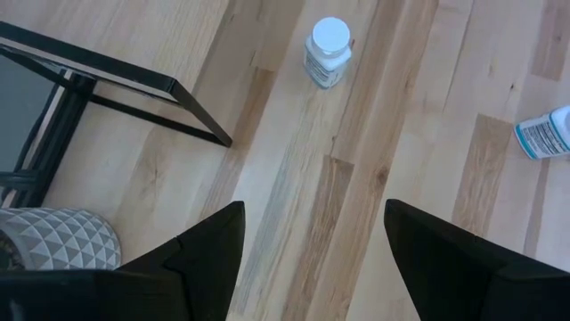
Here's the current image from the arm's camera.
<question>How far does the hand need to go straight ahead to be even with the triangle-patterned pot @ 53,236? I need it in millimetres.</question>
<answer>124 millimetres</answer>
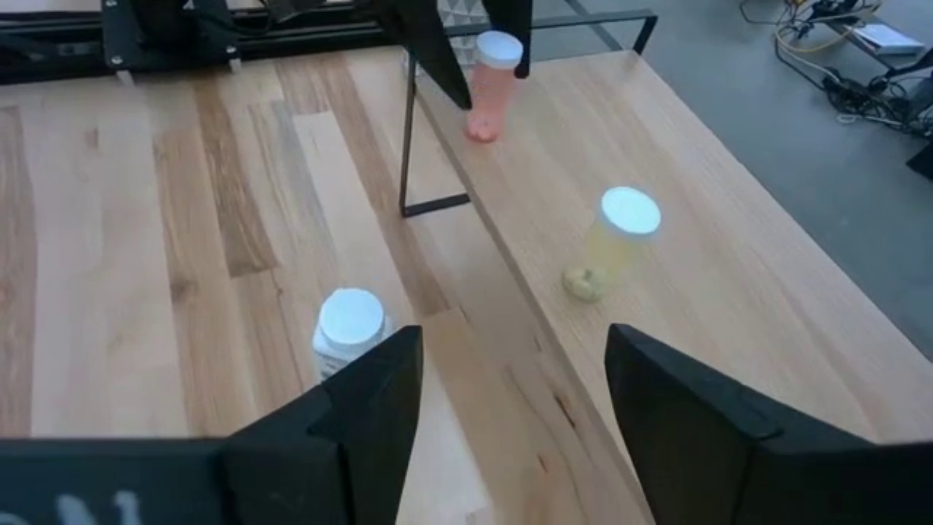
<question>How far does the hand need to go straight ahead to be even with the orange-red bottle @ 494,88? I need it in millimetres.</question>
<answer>200 millimetres</answer>
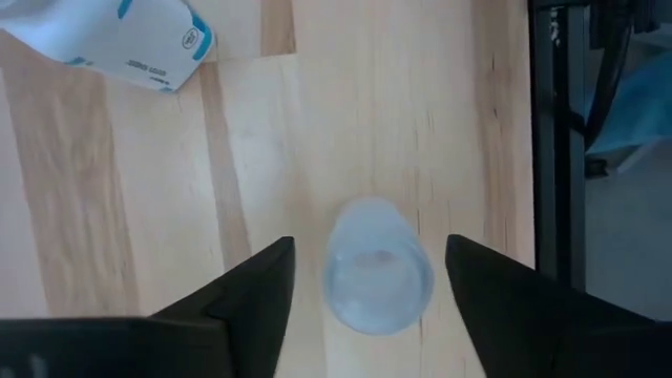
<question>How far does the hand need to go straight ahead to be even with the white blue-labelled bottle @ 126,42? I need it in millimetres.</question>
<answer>15 millimetres</answer>
